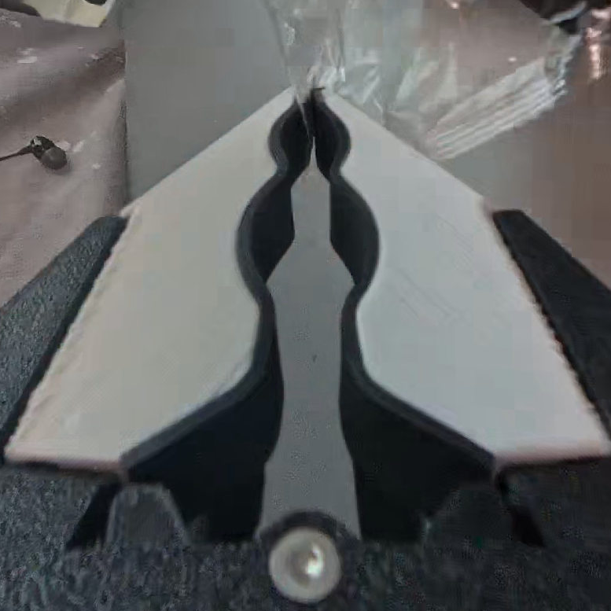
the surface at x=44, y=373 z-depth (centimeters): 7.6
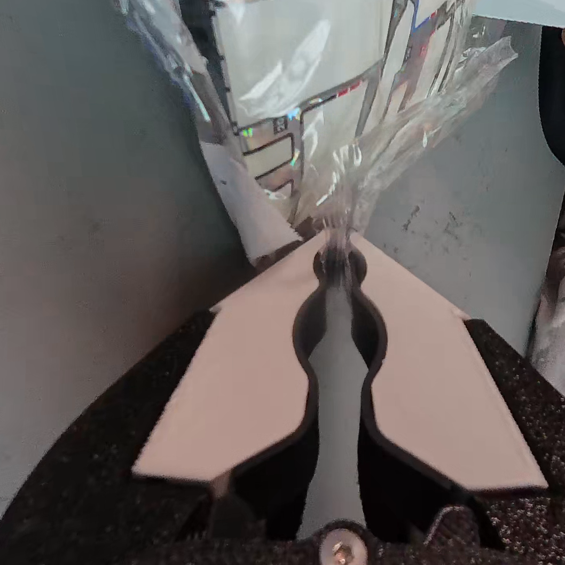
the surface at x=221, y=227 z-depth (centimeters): 12.5
